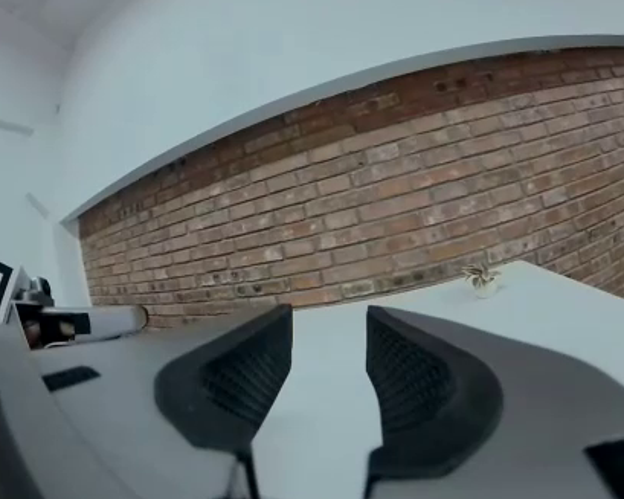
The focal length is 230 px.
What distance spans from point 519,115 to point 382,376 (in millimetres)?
891

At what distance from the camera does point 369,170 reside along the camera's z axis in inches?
26.76

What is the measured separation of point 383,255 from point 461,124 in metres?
0.49

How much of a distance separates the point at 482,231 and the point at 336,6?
0.87 metres

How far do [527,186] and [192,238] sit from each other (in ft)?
4.12

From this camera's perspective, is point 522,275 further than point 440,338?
Yes

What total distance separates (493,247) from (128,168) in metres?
1.43

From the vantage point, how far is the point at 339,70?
0.52 metres

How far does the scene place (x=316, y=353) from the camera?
52.4cm

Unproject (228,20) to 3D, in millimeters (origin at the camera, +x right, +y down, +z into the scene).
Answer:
(-358, -855, 597)

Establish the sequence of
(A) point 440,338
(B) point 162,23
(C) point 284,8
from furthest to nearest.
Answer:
(B) point 162,23 → (C) point 284,8 → (A) point 440,338

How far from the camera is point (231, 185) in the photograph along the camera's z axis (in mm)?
843

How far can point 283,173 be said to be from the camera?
77.1 cm

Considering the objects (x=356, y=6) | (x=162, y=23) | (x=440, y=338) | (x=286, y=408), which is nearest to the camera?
(x=440, y=338)

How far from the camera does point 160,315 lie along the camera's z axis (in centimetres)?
107.4

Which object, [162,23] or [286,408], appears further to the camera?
[162,23]

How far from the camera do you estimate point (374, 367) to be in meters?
0.10

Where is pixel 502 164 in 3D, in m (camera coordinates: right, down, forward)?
(0.597, -0.241, 0.545)

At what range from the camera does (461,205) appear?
611mm

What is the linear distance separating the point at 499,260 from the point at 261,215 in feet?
2.67

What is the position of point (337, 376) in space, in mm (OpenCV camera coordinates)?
(45, 240, 423)

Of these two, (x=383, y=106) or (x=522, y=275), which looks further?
(x=383, y=106)

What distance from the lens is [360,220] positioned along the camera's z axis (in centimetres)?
71.5
